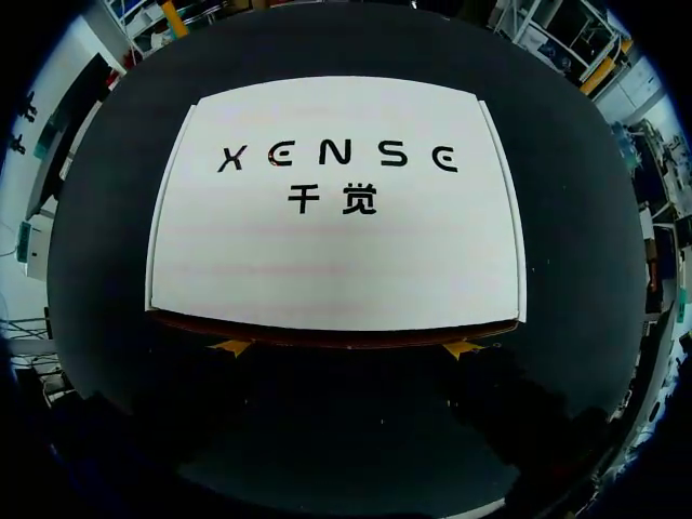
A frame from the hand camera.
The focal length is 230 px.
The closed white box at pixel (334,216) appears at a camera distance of 9 cm.
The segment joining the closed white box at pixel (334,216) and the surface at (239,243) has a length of 4 cm.
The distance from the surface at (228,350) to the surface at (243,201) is 6 cm.
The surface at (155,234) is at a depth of 9 cm.
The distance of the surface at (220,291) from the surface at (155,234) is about 5 cm.
